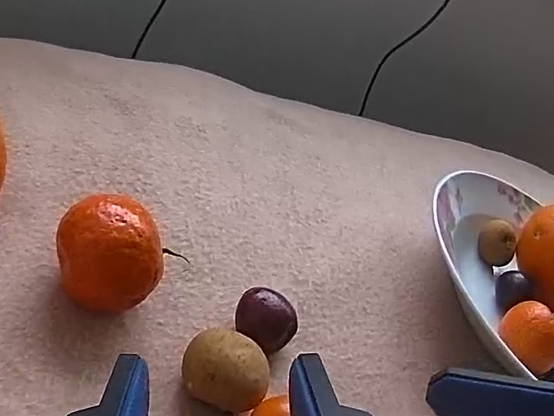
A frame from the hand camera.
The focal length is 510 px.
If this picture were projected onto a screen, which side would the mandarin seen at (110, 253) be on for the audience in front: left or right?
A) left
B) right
A)
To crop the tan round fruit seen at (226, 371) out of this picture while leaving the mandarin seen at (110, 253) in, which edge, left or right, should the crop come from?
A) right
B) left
A)
